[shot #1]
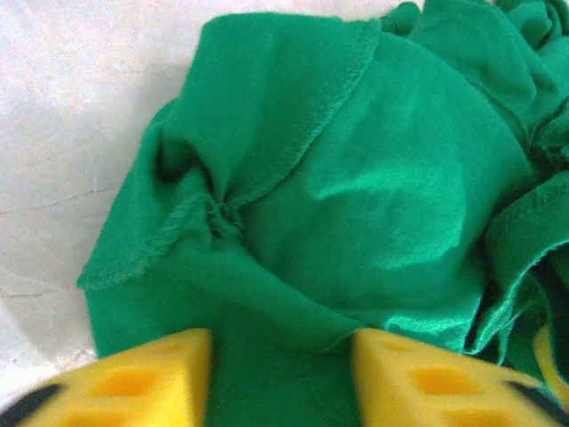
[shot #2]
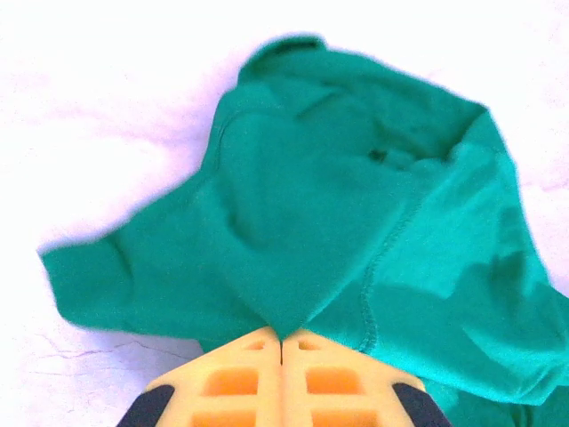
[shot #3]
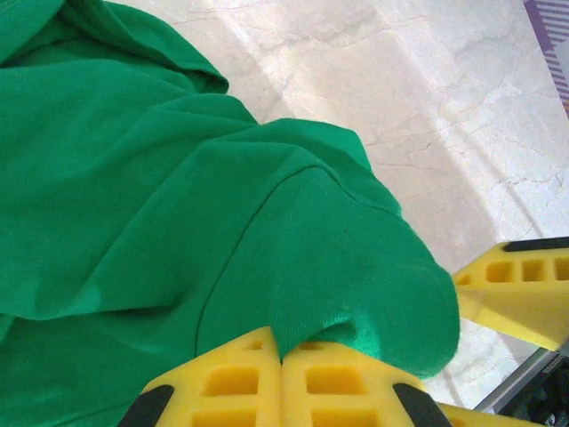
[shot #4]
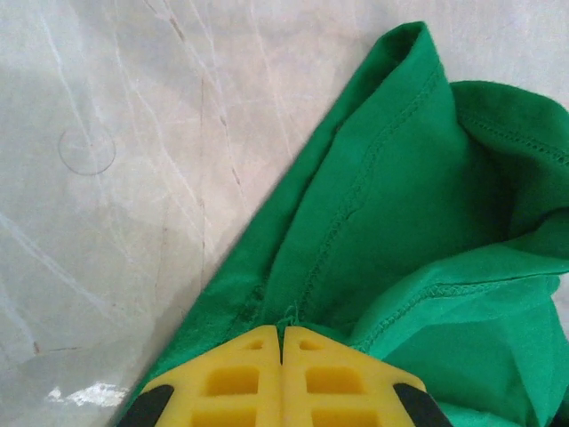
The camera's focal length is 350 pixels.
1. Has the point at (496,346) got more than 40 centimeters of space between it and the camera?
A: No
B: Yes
A
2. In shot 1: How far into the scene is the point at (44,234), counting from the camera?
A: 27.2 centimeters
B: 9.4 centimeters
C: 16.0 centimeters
B
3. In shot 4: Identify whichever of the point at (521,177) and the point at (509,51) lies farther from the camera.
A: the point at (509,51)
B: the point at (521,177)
A
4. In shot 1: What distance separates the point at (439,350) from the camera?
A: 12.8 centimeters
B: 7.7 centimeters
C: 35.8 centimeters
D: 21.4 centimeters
B
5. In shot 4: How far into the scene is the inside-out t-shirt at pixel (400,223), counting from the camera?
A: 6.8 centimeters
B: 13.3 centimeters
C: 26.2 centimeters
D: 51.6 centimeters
B
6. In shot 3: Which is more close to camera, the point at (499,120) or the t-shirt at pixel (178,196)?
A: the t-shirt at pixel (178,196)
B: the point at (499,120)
A
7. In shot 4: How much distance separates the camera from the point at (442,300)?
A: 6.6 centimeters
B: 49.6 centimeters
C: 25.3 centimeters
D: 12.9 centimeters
D
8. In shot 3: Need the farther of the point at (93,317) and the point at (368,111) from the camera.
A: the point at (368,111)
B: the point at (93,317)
A
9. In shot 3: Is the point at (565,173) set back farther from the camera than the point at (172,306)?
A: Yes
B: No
A
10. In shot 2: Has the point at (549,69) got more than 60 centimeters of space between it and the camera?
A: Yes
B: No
B
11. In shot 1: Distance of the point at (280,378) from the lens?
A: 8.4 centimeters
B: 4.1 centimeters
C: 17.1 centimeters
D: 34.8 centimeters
A
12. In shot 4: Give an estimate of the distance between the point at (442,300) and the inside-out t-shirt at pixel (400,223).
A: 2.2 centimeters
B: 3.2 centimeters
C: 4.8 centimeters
B
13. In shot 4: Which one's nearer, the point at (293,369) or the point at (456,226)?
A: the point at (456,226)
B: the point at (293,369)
B
